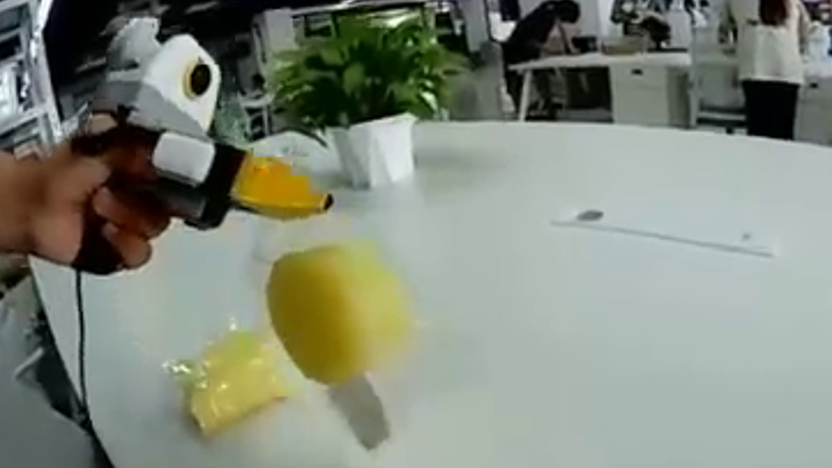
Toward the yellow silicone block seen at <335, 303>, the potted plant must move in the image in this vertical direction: down.
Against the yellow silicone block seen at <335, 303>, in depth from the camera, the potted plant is farther.
